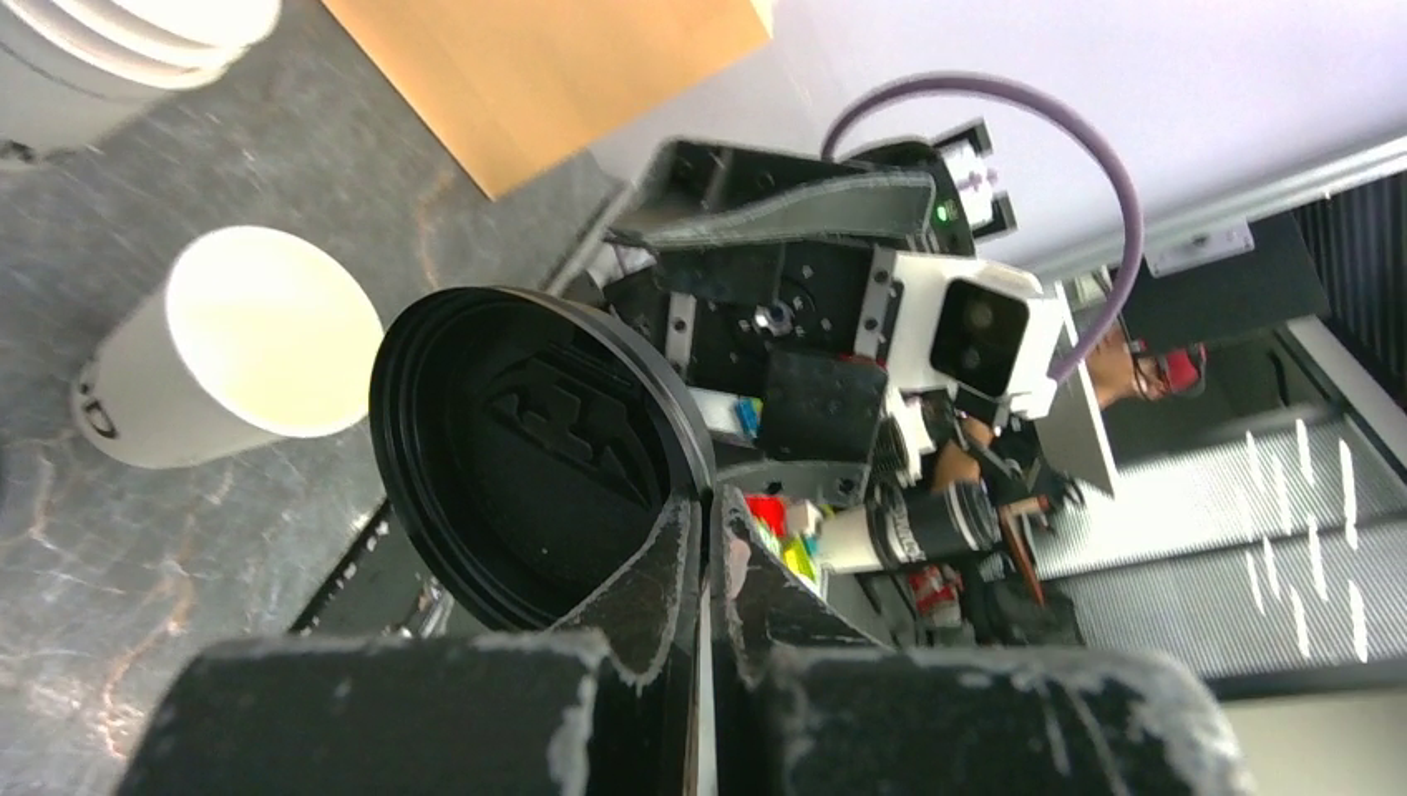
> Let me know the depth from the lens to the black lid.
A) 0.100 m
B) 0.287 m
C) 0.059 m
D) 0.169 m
D
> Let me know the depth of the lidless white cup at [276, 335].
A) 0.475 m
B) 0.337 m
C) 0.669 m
B
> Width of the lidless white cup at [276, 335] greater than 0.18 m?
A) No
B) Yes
A
